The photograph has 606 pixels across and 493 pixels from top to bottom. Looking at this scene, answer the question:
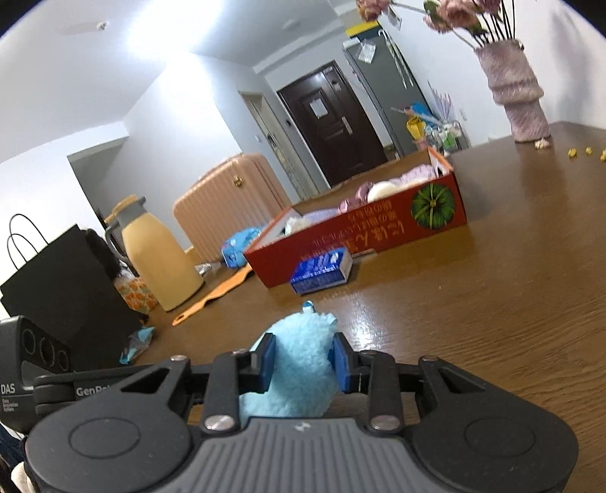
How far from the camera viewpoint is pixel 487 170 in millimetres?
416

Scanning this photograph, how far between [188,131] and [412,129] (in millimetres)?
2413

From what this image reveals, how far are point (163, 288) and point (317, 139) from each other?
4.548 meters

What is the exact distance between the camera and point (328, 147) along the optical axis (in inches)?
178.24

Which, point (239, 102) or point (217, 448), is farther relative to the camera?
point (239, 102)

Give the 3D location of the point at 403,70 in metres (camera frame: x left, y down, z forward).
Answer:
(-1.044, -2.136, 2.255)

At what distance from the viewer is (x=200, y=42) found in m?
2.234

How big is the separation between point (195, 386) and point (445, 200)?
1.063 feet

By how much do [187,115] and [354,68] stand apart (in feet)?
6.301

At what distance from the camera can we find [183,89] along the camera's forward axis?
8.071 feet

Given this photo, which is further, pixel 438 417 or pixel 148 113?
pixel 148 113

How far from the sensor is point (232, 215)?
72.8 cm

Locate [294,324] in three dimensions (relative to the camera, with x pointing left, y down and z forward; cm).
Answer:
(0.5, 2.6, 14.3)

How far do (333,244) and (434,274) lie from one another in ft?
0.505

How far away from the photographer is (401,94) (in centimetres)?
241.6

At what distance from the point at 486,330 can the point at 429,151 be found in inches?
15.49

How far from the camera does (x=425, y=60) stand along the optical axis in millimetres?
1564

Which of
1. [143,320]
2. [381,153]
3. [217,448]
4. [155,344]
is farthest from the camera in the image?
[381,153]

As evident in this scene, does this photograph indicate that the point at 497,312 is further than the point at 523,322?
Yes

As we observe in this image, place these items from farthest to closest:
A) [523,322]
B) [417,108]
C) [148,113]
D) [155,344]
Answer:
[148,113]
[417,108]
[155,344]
[523,322]

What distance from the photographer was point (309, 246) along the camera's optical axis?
15.52 inches

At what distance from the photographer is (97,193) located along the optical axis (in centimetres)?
350.9

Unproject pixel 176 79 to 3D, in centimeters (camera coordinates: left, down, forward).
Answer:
(145.4, -222.2, 240.4)
